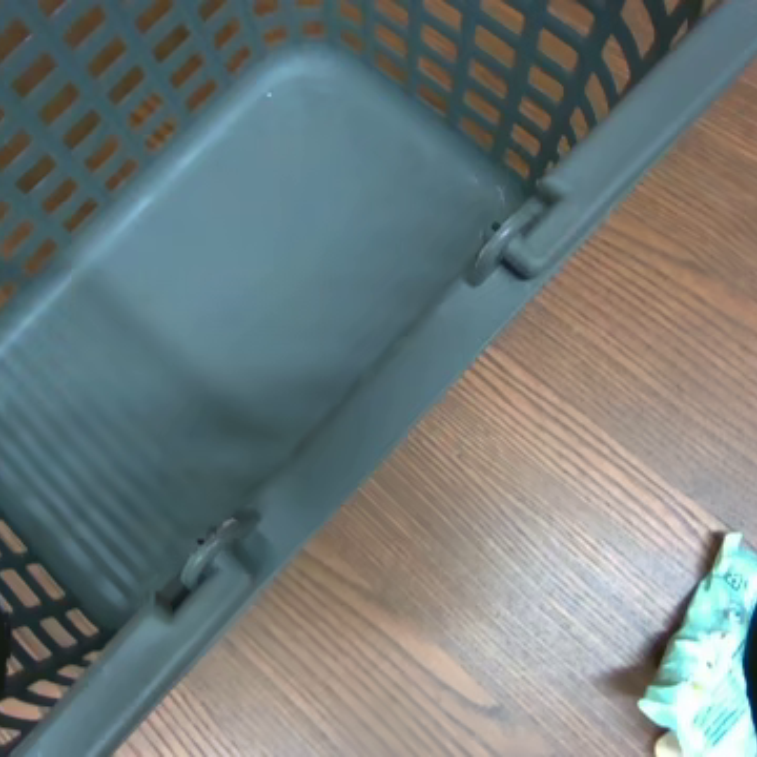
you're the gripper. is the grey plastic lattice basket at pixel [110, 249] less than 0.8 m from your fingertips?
Yes
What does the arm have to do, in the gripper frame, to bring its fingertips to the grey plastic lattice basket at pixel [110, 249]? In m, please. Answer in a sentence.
The fingertips will meet the grey plastic lattice basket at pixel [110, 249] after a gripper-frame move of 0.154 m left, 0.048 m down and 0.370 m forward.
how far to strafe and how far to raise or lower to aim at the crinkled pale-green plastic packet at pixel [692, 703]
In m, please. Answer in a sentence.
Pointing the fingers straight at the crinkled pale-green plastic packet at pixel [692, 703] calls for a shift of 0.177 m right and 0.226 m down.
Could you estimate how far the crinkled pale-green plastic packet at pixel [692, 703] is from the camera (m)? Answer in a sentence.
From where the picture was taken, the crinkled pale-green plastic packet at pixel [692, 703] is about 0.344 m away.
